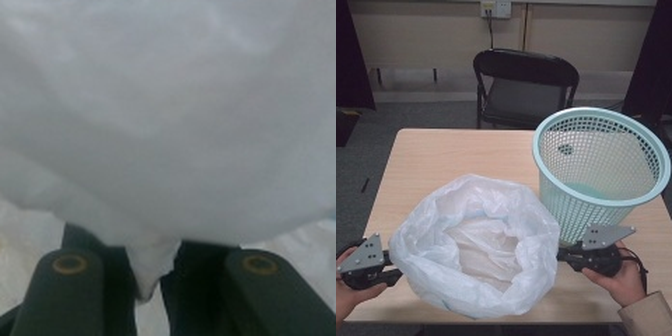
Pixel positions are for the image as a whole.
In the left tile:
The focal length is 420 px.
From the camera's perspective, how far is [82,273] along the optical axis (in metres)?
0.07

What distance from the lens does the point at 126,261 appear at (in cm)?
8.2

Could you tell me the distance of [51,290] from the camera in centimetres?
6.5

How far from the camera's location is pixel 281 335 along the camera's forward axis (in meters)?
0.06

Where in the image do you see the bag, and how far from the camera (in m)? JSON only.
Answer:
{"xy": [153, 267], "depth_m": 0.083}

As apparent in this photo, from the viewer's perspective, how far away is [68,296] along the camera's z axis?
0.210 ft

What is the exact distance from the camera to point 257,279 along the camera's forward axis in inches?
2.89
